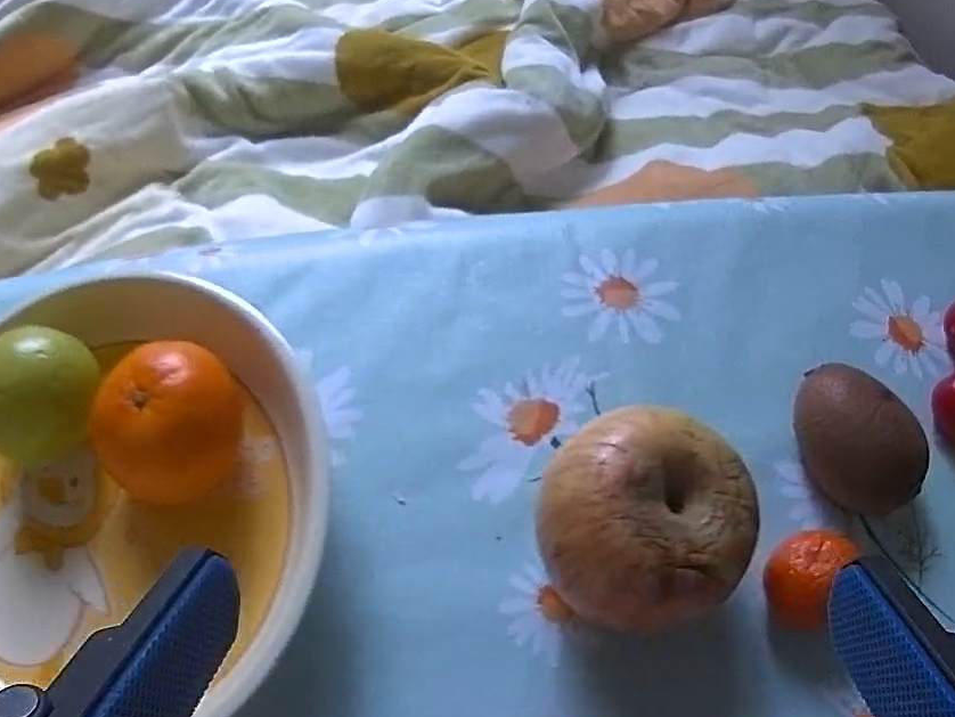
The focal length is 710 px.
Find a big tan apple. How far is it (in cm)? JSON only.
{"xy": [645, 518], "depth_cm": 19.2}
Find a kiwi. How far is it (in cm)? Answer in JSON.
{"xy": [860, 438], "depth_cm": 24.4}
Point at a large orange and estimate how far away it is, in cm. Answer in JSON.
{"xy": [166, 421], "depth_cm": 20.8}
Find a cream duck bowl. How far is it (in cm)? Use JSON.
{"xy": [303, 455], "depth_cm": 22.8}
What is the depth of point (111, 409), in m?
0.207
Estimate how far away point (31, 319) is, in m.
0.244
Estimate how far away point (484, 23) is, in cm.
75.0
